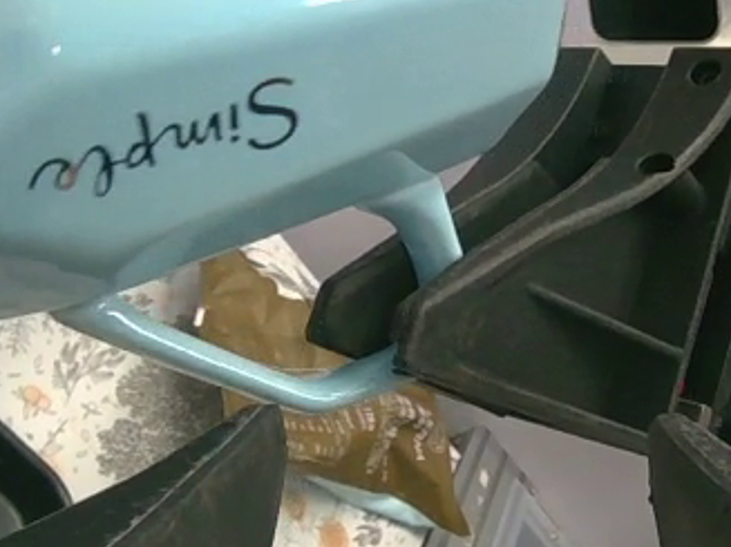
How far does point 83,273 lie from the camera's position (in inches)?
4.84

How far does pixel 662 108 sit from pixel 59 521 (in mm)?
164

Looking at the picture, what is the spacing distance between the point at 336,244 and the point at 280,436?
63.8cm

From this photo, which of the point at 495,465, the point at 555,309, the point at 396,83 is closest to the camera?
the point at 396,83

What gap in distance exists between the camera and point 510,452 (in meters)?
0.85

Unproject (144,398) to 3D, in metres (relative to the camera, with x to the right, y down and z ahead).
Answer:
(-0.137, 0.079, 0.567)

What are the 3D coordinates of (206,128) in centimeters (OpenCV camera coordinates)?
(-2.0, -1.8, 11.5)

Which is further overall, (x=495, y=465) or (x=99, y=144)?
(x=495, y=465)

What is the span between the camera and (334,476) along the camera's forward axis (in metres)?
0.58

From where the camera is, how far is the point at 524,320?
17.6 centimetres

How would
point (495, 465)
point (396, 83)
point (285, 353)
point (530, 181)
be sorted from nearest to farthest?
1. point (396, 83)
2. point (530, 181)
3. point (285, 353)
4. point (495, 465)

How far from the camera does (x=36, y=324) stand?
539 mm

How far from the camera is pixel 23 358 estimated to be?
52.0 centimetres

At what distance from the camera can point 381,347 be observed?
17.2 centimetres

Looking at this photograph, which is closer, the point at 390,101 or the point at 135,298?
the point at 390,101

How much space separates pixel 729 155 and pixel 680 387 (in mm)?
58

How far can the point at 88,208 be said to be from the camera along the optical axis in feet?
0.37

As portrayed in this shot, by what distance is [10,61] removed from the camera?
100 millimetres

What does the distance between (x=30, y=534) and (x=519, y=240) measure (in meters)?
0.11

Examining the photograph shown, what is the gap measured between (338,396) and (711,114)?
0.358ft

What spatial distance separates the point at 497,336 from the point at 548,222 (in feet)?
0.09

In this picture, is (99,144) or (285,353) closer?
(99,144)

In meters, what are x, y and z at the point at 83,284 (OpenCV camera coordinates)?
(-0.038, 0.002, 0.126)
